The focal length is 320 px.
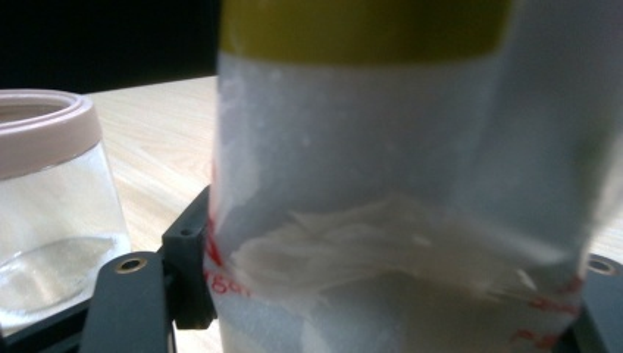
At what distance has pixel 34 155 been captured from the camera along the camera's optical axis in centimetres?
12.3

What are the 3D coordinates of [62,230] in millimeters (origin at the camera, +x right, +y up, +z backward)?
(-111, -24, -142)

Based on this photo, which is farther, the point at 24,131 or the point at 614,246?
the point at 614,246

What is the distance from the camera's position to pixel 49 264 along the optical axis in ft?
0.466

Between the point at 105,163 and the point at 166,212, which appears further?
the point at 166,212

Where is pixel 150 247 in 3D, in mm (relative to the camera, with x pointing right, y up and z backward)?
(-102, -45, -202)

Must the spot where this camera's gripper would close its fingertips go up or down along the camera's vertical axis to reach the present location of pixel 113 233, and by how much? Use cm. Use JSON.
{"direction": "down", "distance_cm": 2.4}

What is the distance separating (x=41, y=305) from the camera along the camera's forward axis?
5.70 inches

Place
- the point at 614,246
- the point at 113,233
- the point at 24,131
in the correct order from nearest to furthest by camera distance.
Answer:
the point at 24,131
the point at 113,233
the point at 614,246

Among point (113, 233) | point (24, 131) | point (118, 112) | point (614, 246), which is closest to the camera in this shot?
point (24, 131)

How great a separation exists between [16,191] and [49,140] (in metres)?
0.023

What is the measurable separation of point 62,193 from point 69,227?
0.017 metres

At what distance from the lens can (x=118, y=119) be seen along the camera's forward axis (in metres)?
0.439

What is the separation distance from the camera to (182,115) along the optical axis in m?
0.470

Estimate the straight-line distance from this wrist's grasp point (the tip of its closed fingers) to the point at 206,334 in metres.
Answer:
0.090

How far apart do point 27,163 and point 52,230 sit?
0.033 metres

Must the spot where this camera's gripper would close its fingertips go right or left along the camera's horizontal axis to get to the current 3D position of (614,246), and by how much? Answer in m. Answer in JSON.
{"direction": "right", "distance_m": 0.208}

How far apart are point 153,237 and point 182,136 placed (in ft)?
0.691

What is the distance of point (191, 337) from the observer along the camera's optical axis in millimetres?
139

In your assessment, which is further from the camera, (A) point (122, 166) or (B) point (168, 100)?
(B) point (168, 100)

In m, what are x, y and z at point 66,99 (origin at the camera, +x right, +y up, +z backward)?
(-0.123, 0.039, -0.160)

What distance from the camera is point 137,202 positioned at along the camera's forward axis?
0.253 m

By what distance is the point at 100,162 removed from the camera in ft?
0.512

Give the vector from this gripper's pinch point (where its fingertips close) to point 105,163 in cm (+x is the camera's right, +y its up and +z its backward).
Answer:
(-11.4, 1.3, -4.9)

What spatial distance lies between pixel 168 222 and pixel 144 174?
94 mm

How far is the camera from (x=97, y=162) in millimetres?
154

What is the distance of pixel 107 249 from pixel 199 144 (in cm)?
22.2
